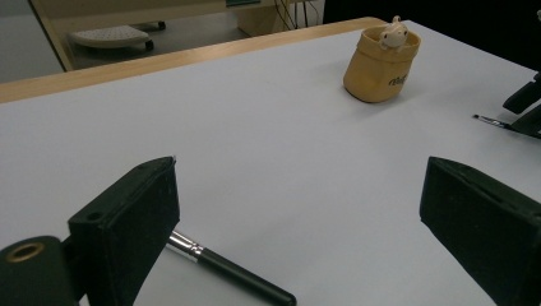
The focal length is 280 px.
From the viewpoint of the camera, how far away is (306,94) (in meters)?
0.38

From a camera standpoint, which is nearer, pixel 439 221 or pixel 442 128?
pixel 439 221

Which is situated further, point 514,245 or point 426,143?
point 426,143

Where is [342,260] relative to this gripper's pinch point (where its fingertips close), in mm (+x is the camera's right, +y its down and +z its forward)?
(45, 75, 98)

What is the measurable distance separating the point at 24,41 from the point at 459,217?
149.8 cm

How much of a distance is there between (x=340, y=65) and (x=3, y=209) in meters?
0.44

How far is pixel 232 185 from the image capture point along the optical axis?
10.15 inches

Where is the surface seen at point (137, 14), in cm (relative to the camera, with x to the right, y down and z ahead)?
(-62.3, -64.6, 128.0)

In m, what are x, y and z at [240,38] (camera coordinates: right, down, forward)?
(-0.217, -0.817, 1.974)

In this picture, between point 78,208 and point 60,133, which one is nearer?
point 78,208

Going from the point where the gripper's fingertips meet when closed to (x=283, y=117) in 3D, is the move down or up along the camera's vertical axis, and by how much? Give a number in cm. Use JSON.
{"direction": "up", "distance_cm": 5.0}

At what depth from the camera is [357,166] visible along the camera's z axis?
28.6cm

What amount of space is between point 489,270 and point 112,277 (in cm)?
8.9

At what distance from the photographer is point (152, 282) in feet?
0.63

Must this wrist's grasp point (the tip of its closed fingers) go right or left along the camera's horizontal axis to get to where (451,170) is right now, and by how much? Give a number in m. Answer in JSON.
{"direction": "right", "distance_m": 0.043}

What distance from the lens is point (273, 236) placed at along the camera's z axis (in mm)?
223

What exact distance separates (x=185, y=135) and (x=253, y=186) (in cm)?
10.2

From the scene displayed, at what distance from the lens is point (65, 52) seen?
1230 millimetres

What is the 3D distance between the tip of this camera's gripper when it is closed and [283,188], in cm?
14.9

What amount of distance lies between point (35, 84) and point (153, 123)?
0.22 meters

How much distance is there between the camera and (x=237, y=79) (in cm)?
39.7

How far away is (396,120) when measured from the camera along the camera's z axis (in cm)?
34.9

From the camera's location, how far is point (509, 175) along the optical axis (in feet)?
0.95

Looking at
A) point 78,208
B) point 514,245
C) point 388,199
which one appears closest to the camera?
point 514,245

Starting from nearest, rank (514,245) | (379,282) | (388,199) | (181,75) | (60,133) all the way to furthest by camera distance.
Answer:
1. (514,245)
2. (379,282)
3. (388,199)
4. (60,133)
5. (181,75)

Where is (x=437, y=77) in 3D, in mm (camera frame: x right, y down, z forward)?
(266, -122, 441)

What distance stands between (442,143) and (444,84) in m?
0.16
